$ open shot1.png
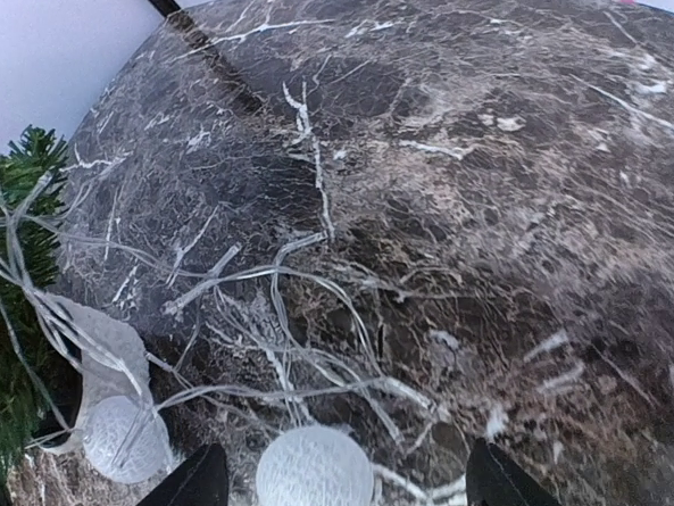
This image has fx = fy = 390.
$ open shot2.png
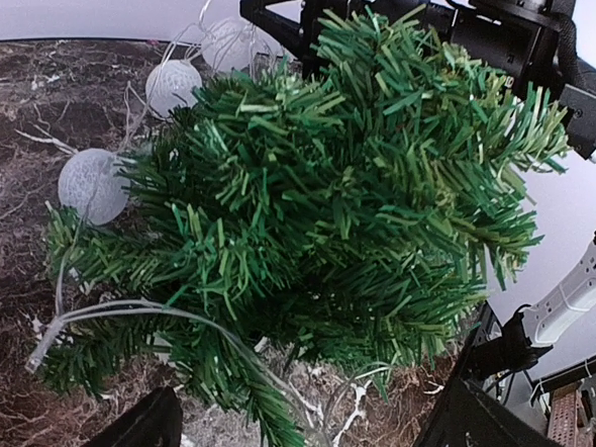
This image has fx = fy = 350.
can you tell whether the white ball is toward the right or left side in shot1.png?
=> left
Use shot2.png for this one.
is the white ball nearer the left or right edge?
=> left
